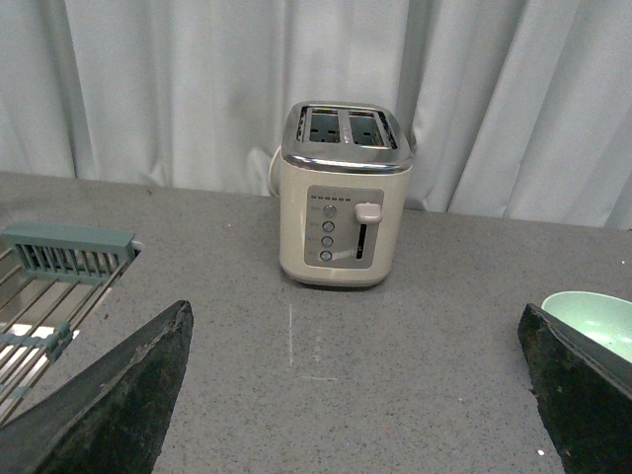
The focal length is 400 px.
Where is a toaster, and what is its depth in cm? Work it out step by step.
Position in the image: (346, 150)
Edge pixels: (280, 192), (405, 195)
Span in the image = √((405 − 280)² + (195 − 192)²) = 125 px
Actual span ≈ 14.1 cm
Distance from the camera = focal length × actual span ÷ span in the image = 400 × 14.1 ÷ 125 = 45.1 cm
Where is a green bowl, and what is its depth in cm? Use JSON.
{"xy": [602, 316], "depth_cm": 45.0}
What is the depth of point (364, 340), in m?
0.45
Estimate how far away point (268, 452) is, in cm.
33.2
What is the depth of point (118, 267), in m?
0.60
